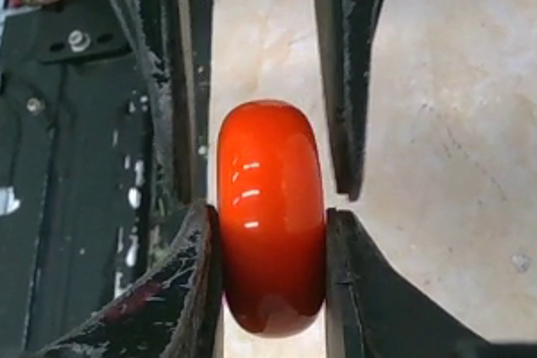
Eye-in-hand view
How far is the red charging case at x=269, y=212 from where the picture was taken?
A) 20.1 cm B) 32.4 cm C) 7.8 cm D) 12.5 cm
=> D)
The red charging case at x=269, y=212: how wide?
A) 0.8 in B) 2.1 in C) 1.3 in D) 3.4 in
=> A)
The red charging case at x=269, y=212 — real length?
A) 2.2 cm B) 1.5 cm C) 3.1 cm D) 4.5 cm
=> D)
